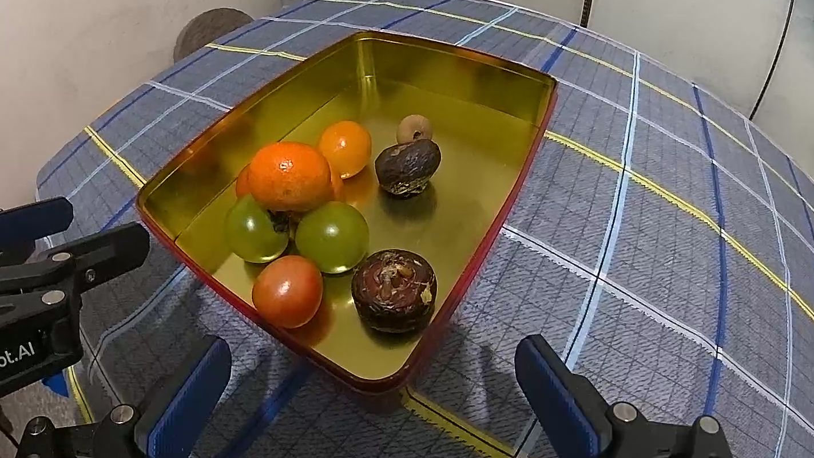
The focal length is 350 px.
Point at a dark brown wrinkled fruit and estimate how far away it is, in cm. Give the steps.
Pixel: (392, 286)
Edges: (351, 291), (436, 291)
Apparent span = 436 - 351 = 85 px
Physical span ≈ 3.8 cm
Distance = focal length * physical span / apparent span = 350 * 3.8 / 85 = 15.6 cm
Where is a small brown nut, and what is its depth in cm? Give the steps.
Pixel: (415, 126)
Edges: (397, 130), (431, 125)
Apparent span = sqrt((431 - 397)^2 + (130 - 125)^2) = 34 px
Physical span ≈ 2.3 cm
Distance = focal length * physical span / apparent span = 350 * 2.3 / 34 = 23.7 cm
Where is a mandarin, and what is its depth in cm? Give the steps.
Pixel: (288, 175)
Edges: (247, 176), (330, 176)
Apparent span = 330 - 247 = 83 px
Physical span ≈ 3.7 cm
Distance = focal length * physical span / apparent span = 350 * 3.7 / 83 = 15.6 cm
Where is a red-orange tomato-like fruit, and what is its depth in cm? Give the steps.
Pixel: (288, 291)
Edges: (259, 274), (317, 308)
Apparent span = sqrt((317 - 259)^2 + (308 - 274)^2) = 67 px
Physical span ≈ 3.0 cm
Distance = focal length * physical span / apparent span = 350 * 3.0 / 67 = 15.7 cm
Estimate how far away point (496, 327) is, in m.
0.158
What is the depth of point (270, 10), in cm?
148.1
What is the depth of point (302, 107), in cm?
25.7
